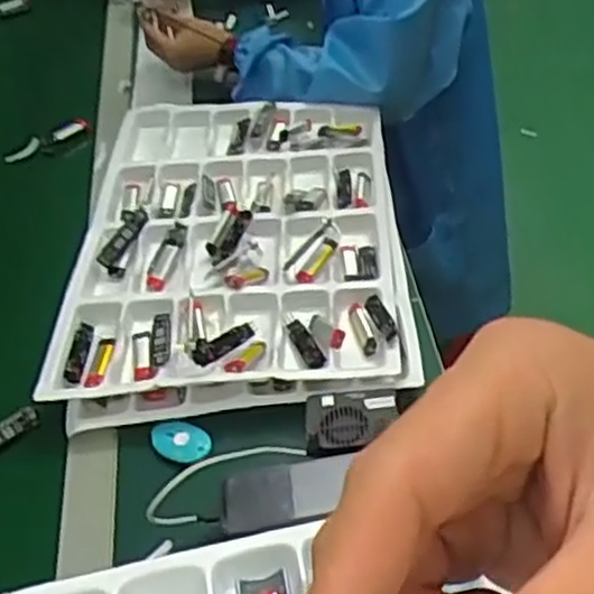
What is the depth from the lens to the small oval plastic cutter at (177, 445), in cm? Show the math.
Edge pixels: (150, 442), (212, 442)
Real size parallel to the image plane ≈ 5.3 cm
Size in the image = 212 - 150 = 62 px
Focal length ≈ 830 px
Distance from the camera = focal length × real size / size in the image = 830 × 5.3 / 62 = 71.0 cm
